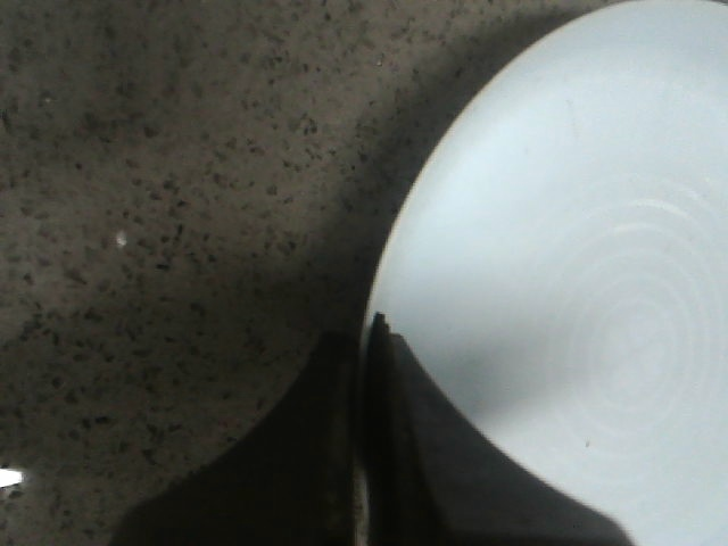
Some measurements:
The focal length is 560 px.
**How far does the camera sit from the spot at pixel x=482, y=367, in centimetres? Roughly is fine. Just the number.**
15

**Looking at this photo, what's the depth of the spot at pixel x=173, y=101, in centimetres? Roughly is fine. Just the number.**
12

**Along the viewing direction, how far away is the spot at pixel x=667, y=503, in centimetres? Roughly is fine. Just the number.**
17

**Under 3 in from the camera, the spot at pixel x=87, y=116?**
No.

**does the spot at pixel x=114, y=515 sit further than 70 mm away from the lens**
Yes.

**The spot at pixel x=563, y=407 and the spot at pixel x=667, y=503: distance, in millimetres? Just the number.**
51

